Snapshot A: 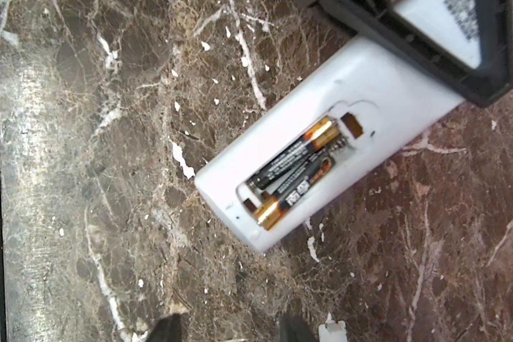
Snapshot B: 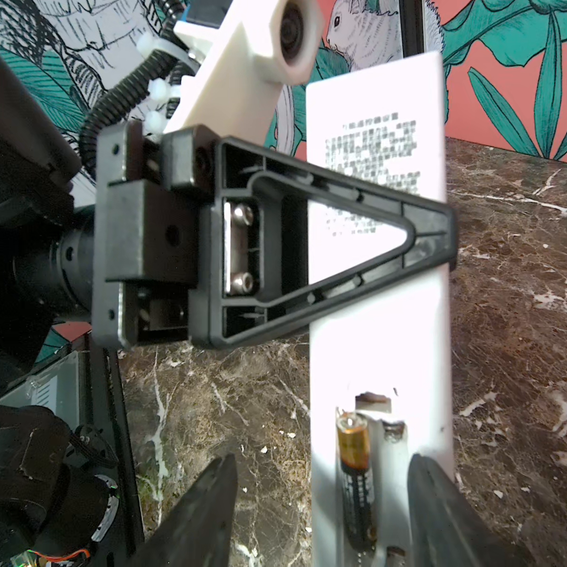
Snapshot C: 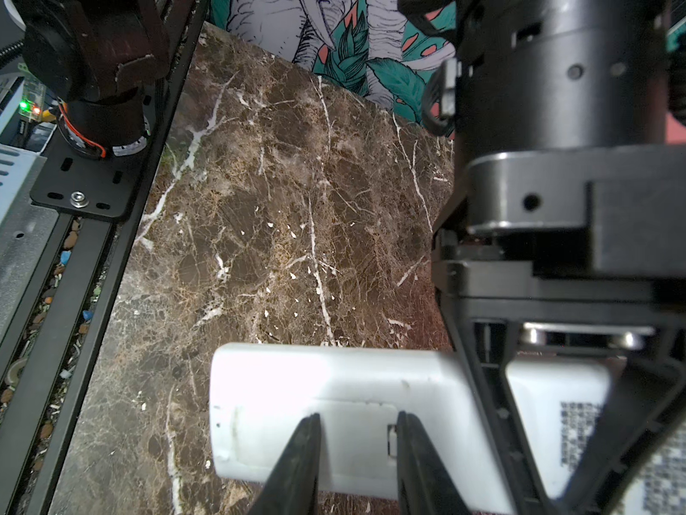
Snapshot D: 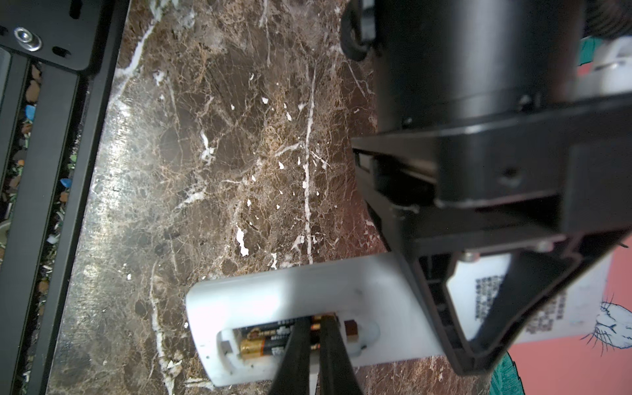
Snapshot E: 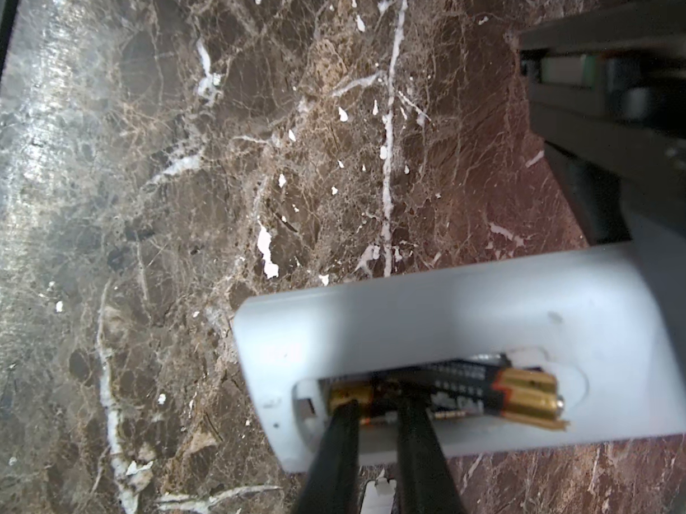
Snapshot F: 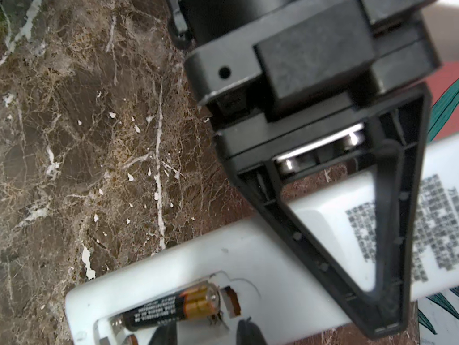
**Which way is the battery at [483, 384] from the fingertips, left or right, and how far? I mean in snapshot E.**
2.6 centimeters right

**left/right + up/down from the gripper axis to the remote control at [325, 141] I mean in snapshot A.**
4.4 centimeters right and 2.1 centimeters up

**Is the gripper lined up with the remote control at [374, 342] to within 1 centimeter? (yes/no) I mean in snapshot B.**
no

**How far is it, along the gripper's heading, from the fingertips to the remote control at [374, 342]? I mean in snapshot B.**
roughly 2.6 centimeters

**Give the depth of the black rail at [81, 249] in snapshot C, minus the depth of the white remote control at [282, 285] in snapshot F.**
15.2 centimeters

